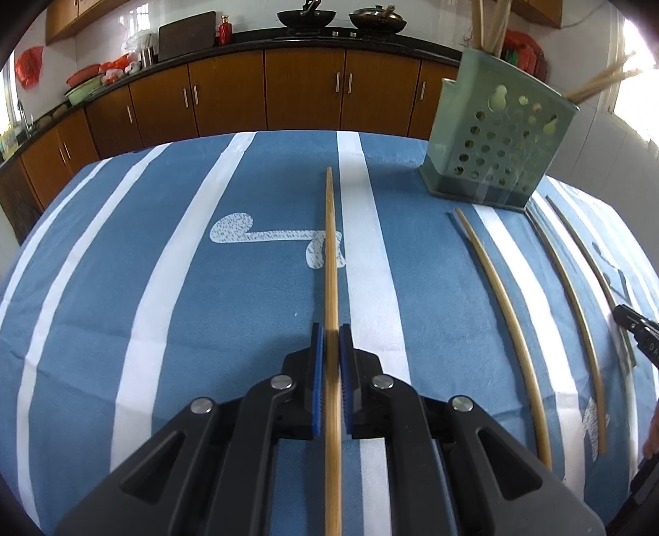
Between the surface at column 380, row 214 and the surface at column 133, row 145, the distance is 63.8 in.
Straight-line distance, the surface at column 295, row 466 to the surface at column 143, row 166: 13.8 in.
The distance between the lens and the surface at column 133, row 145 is 41.6 in.
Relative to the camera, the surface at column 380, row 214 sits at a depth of 7.9 in.
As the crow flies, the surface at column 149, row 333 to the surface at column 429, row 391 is 6.3 in.
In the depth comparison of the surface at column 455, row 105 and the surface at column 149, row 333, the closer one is the surface at column 149, row 333.
